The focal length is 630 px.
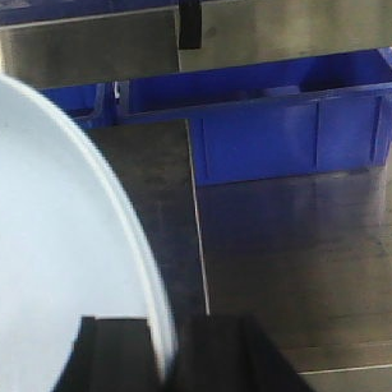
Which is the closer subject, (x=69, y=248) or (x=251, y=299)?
(x=69, y=248)

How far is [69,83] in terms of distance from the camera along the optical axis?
0.545 metres

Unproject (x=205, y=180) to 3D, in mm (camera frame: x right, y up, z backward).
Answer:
(18, 27, -1201)

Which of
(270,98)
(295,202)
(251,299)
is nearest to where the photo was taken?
(251,299)

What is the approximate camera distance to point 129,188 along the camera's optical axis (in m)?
0.498

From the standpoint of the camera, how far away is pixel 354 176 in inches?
47.09

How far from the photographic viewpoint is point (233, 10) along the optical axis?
517 millimetres

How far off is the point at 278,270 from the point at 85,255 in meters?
0.891

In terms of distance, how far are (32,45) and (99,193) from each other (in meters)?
0.418

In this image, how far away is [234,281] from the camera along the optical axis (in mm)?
1012

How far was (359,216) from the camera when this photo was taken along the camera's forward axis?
1.106 metres

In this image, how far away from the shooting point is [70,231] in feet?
0.506

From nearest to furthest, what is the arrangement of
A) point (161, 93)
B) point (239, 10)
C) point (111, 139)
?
point (239, 10), point (111, 139), point (161, 93)

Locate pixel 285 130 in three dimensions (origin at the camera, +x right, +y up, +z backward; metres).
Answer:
(0.158, 0.114, -1.135)

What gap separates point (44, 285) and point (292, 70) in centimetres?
117.0

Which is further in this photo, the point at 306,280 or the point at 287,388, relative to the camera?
the point at 306,280

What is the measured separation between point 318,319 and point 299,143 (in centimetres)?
35.7

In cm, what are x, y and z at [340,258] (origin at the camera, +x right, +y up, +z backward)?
(22.8, -10.0, -102.7)

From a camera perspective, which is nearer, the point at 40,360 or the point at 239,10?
the point at 40,360

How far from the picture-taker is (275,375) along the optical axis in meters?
0.095

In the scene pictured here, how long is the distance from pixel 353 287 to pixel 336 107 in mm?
324

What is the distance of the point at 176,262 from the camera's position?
432 mm

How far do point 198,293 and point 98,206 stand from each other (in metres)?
0.271
